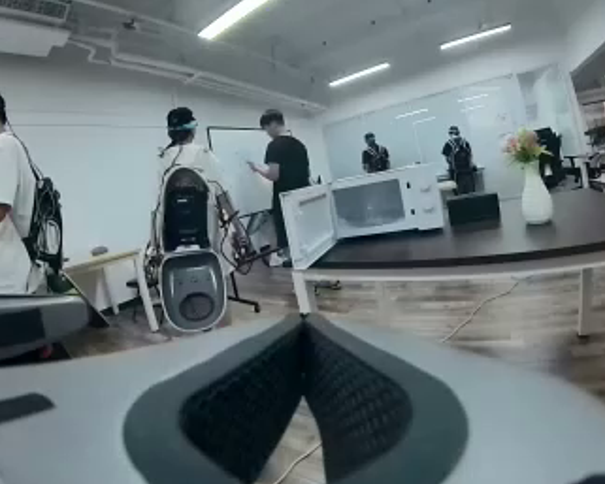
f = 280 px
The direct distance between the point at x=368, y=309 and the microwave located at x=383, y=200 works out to 140 centimeters.
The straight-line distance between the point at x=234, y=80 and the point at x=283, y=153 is 226 centimeters.
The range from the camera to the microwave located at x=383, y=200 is 114 centimeters.
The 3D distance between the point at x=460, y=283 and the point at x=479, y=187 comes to 326 centimeters.
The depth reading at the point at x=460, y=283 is 233 centimeters.
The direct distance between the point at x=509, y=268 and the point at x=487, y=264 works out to 6 centimeters.
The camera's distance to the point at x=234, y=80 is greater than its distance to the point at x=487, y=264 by 305 centimeters.
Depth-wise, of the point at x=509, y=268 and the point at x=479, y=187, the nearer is the point at x=509, y=268.
